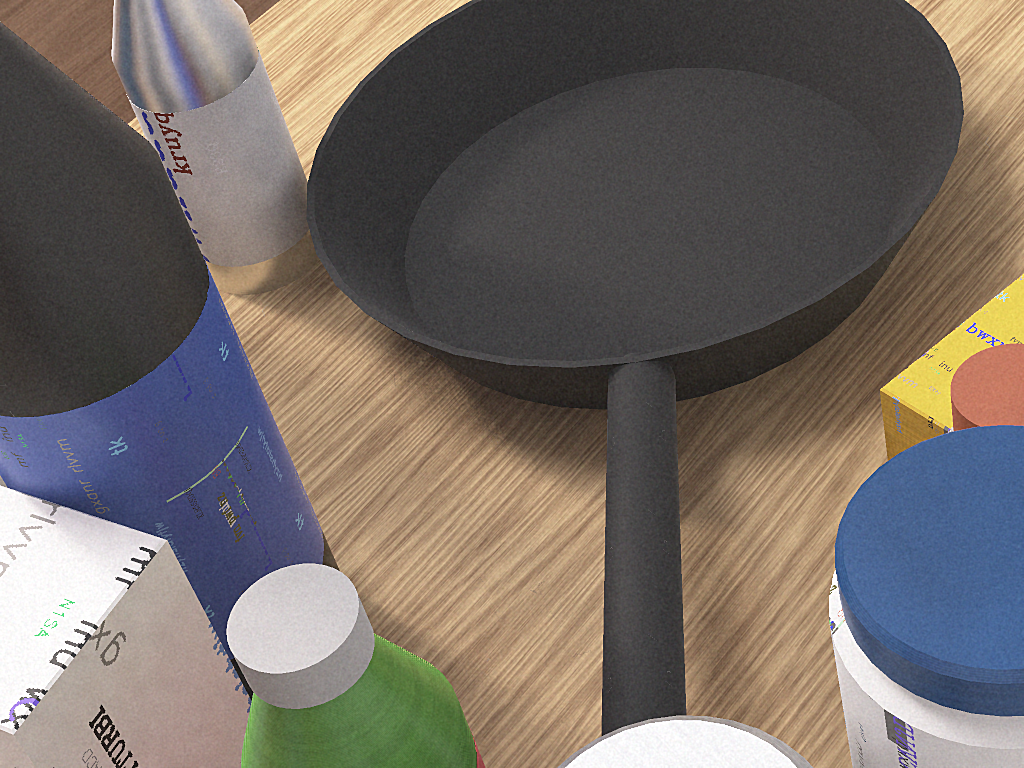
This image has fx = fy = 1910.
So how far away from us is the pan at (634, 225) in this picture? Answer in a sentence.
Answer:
The pan at (634, 225) sits about 71.8 centimeters away.
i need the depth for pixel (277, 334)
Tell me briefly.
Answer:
Roughly 72.5 centimeters.
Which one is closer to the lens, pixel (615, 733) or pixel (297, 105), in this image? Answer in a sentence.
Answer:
It's pixel (615, 733).
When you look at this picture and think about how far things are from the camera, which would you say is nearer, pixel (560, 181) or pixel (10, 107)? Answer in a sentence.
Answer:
Pixel (10, 107) is closer.
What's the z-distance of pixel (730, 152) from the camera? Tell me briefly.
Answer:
Around 73.7 centimeters.
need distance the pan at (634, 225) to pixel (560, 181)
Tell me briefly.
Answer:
Straight line: 4.4 centimeters.
